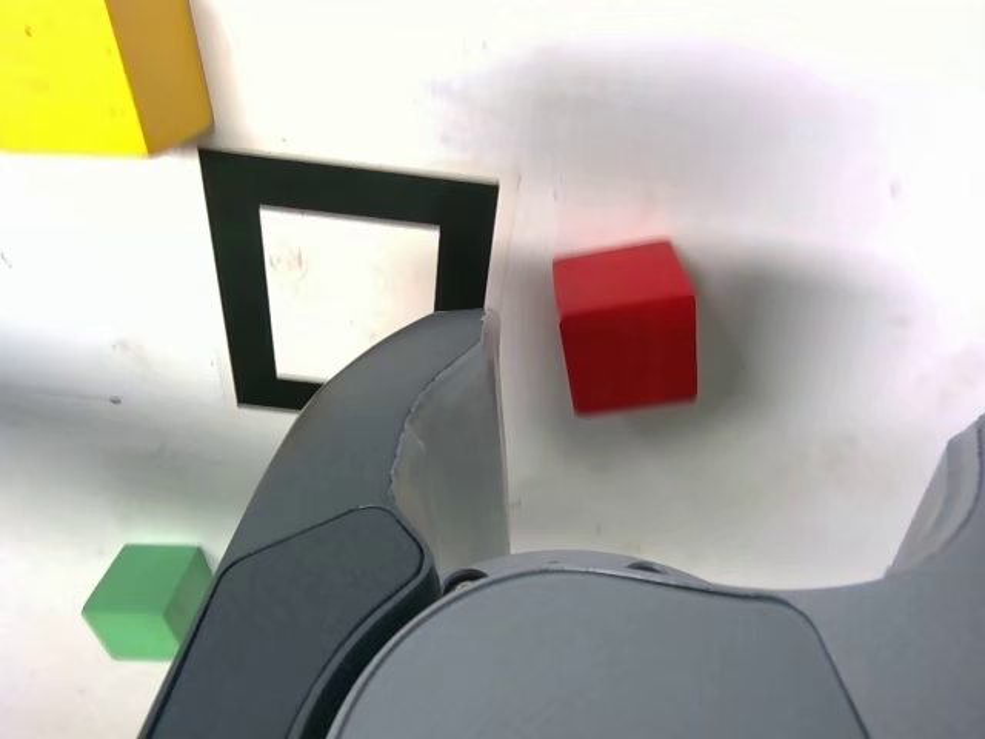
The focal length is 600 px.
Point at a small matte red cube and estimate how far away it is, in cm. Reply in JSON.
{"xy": [627, 311], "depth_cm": 17.1}
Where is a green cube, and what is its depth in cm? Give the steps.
Location: (142, 608)
Edge pixels: (115, 658), (175, 545)
Apparent span = sqrt((175 - 115)^2 + (658 - 545)^2) = 128 px
Physical span ≈ 5.9 cm
Depth = focal length * physical span / apparent span = 600 * 5.9 / 128 = 27.7 cm
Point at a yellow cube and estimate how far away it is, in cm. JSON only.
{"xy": [100, 76], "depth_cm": 14.2}
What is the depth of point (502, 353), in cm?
23.0
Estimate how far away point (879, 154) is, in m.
0.18
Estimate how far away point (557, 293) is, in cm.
18.3
